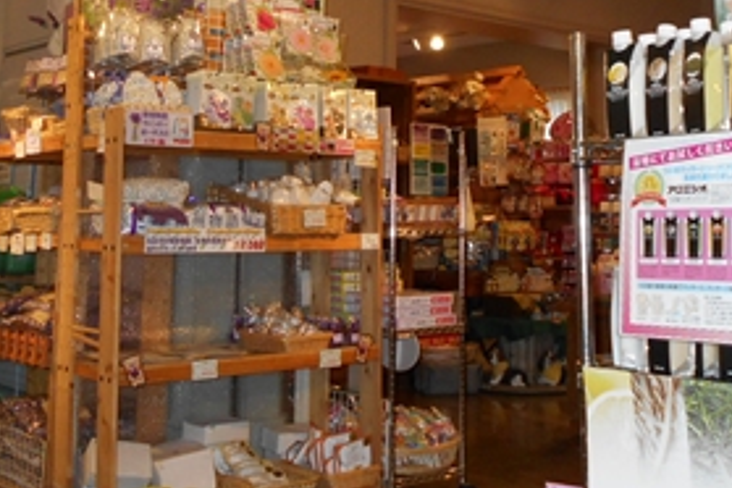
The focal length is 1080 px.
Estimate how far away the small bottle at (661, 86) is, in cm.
170.8
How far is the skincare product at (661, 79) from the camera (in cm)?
170.8
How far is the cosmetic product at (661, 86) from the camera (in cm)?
170.8
